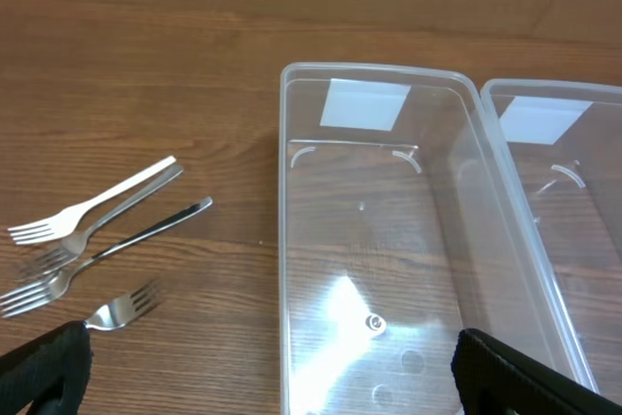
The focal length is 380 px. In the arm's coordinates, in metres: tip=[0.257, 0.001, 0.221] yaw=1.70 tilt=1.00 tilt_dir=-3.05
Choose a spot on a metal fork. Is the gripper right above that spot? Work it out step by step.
Metal fork: pixel (44, 292)
Spot straight below the gripper: (251, 402)
Error right in the image: about -0.184 m
Error up in the image: about 0.082 m
Image right, in the arm's axes = (cos(yaw), sin(yaw)) = (cos(1.70), sin(1.70)) = (-0.129, 0.992)
Image up, in the arm's axes = (-sin(yaw), cos(yaw)) = (-0.992, -0.129)
Move = error right * image right + error up * image up = -0.184 * (-0.129, 0.992) + 0.082 * (-0.992, -0.129) = (-0.058, -0.193) m
New position = tip + move = (0.257, 0.001) + (-0.058, -0.193) = (0.199, -0.192) m
Length of the move = sqrt((-0.058)^2 + (-0.193)^2) = 0.202 m
Lined up (within 0.02 m)? 0.202 >= 0.02, so no
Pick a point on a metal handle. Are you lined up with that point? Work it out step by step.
Metal handle: pixel (172, 220)
Spot straight below the gripper: (251, 402)
Error right in the image: about -0.084 m
Error up in the image: about 0.158 m
Image right, in the arm's axes = (cos(yaw), sin(yaw)) = (cos(1.70), sin(1.70)) = (-0.129, 0.992)
Image up, in the arm's axes = (-sin(yaw), cos(yaw)) = (-0.992, -0.129)
Move = error right * image right + error up * image up = -0.084 * (-0.129, 0.992) + 0.158 * (-0.992, -0.129) = (-0.146, -0.104) m
New position = tip + move = (0.257, 0.001) + (-0.146, -0.104) = (0.111, -0.103) m
Length of the move = sqrt((-0.146)^2 + (-0.104)^2) = 0.179 m
Lined up (within 0.02 m)? 0.179 >= 0.02, so no
